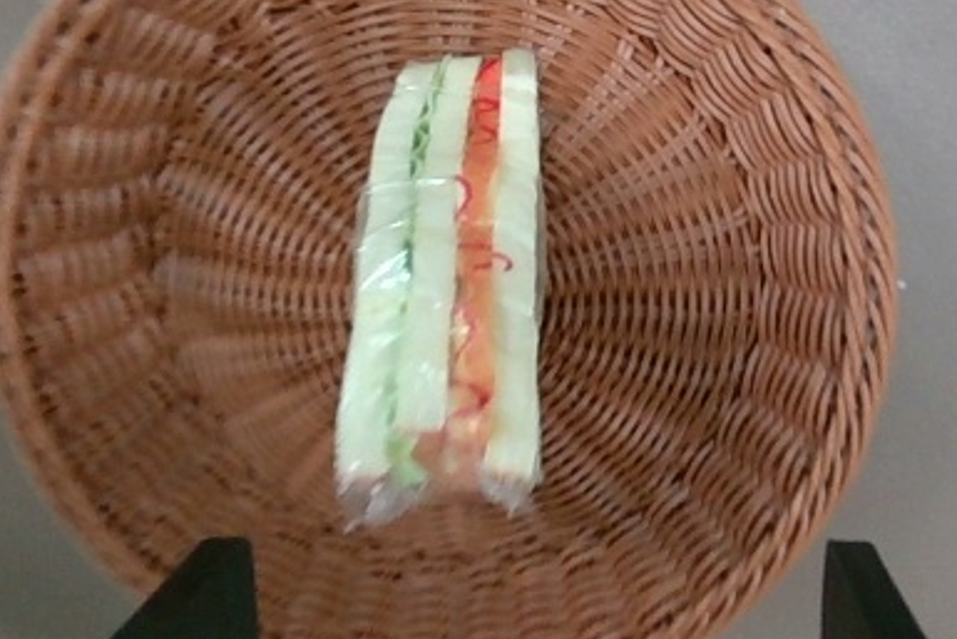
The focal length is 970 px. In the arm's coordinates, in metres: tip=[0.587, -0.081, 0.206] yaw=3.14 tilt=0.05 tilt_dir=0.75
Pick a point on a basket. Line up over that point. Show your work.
Basket: pixel (195, 95)
Where the gripper would land: (599, 291)
Offset right in the picture ≈ -0.140 m
Offset up in the picture ≈ 0.070 m
Picture right, in the arm's axes = (cos(yaw), sin(yaw)) = (cos(3.14), sin(3.14)) = (-1.000, 0.002)
Picture up, in the arm's axes = (-sin(yaw), cos(yaw)) = (-0.002, -1.000)
Move = offset right × picture right + offset up × picture up = -0.140 × (-1.000, 0.002) + 0.070 × (-0.002, -1.000) = (0.140, -0.070) m
Goal = tip + move = (0.587, -0.081) + (0.140, -0.070) = (0.727, -0.151) m
Length of the move = √(0.140² + (-0.070)²) = 0.157 m
Lined up before moving (within 0.02 m)? 0.157 ≥ 0.02, so no
